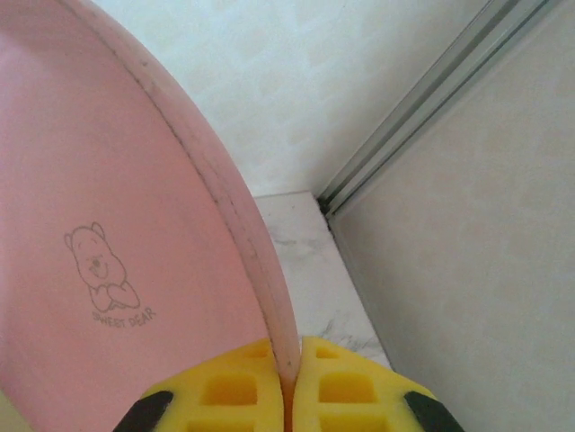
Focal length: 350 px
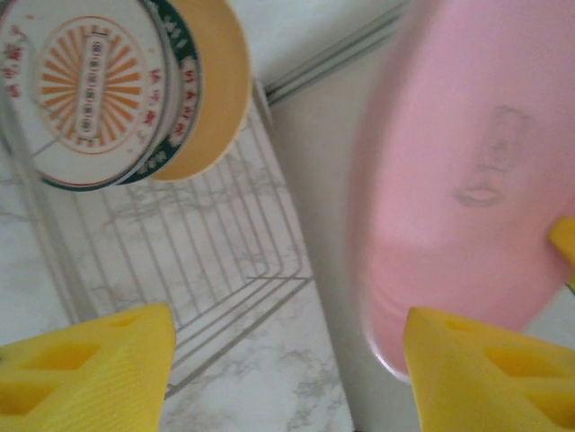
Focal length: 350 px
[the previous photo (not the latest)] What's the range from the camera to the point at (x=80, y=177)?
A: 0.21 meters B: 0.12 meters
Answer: B
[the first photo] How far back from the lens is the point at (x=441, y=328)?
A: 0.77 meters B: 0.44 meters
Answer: B
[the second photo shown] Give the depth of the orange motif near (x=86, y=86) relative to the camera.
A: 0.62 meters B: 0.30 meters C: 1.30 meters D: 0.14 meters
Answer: B
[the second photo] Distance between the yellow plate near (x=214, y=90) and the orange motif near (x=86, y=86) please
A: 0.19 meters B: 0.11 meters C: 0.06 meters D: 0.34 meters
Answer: B
